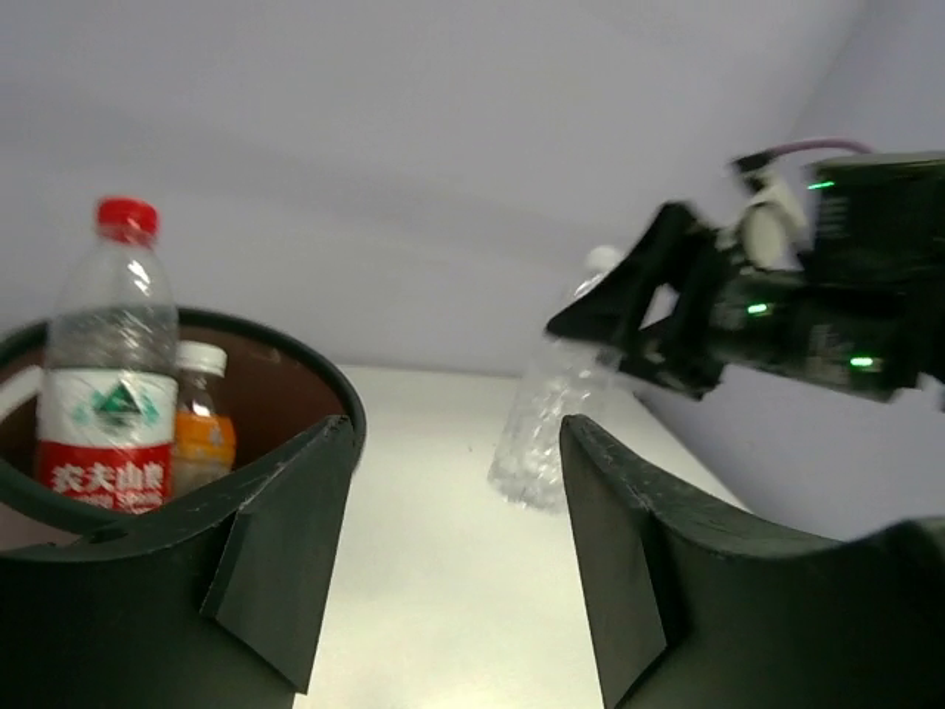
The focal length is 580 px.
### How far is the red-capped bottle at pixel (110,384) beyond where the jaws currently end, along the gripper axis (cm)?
9.3 cm.

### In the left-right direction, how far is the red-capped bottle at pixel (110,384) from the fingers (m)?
0.179 m left.

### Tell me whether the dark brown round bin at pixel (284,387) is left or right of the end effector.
Left.

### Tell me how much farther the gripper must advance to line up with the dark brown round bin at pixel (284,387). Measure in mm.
148 mm.

